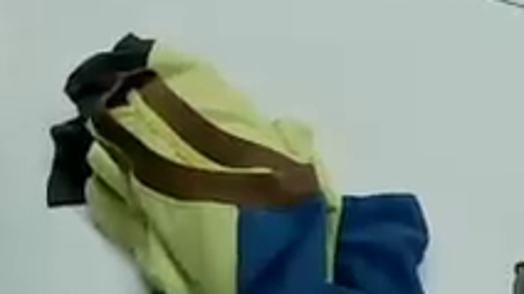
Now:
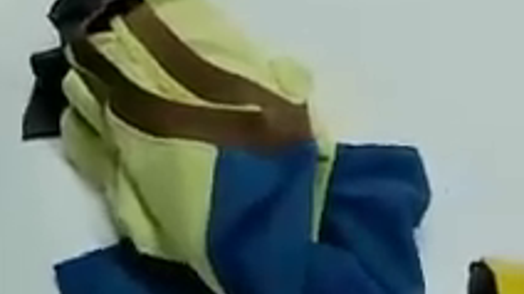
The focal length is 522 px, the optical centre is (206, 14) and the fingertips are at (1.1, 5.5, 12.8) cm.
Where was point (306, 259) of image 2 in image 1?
out of view
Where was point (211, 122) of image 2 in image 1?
[228, 184]
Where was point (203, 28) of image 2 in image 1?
[214, 97]
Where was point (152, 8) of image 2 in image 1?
[164, 81]
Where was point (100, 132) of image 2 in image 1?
[125, 198]
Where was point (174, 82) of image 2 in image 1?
[191, 150]
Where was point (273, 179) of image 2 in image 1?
[289, 231]
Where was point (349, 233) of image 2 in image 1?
[361, 275]
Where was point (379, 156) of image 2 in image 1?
[381, 204]
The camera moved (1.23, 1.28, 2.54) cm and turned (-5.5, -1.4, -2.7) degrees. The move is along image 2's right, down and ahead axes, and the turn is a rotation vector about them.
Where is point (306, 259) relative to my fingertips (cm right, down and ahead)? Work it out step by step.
In image 1: out of view, so can't triangulate
Depth ≈ 17.3 cm
Right of the camera ≈ 3.6 cm
Down from the camera ≈ 8.9 cm
From the fingertips = (right, down, depth) - fingertips = (3.6, 8.9, 17.3) - (1.1, 5.5, 12.8) = (2.5, 3.4, 4.5) cm
Is that point where the fingertips would close? no
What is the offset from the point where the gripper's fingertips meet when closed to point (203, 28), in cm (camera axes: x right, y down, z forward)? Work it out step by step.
In image 1: (214, 97)
Lens distortion: small
Without the rotation = (214, 97) rotated by (5.5, 1.4, 2.7) degrees = (224, 47)
Disparity in x = 224 - 203 = 21 px
Pixels from centre = 224 - 206 = 18 px
Depth = (focal length · move right - pixels from centre · move ahead) / disparity = (522 · 1.23 - 18 · 2.54) / 21 = (642.06 - 45.72) / 21 = 596.34 / 21 = 28.4 cm
Right of the camera = (x - centre x) · depth / focal length = (203 - 206) · 28.4 / 522 = -0.2 cm
Down from the camera = (y - centre y) · depth / focal length = (28 - 14) · 28.4 / 522 = 0.8 cm
From the fingertips = (right, down, depth) - fingertips = (-0.2, 0.8, 28.4) - (1.1, 5.5, 12.8) = (-1.3, -4.7, 15.6) cm
Is that point where the fingertips would close? no
